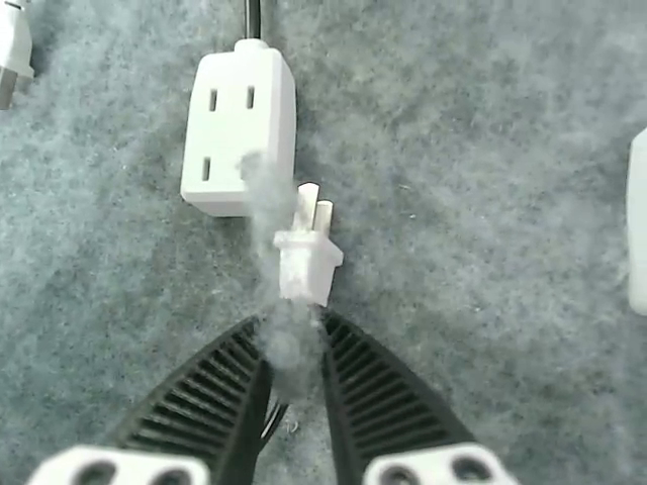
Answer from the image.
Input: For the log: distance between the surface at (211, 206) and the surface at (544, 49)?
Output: ~0.111 metres.
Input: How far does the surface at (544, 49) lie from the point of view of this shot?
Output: ~0.138 metres.
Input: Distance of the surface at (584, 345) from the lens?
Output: ~0.121 metres.
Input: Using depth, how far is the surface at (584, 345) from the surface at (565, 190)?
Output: ~0.042 metres.
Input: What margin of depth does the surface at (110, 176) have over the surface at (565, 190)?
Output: ~0.036 metres.
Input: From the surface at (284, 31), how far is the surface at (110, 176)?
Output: ~0.081 metres.
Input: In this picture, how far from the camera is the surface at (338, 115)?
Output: ~0.150 metres.
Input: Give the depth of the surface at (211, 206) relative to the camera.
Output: ~0.137 metres.
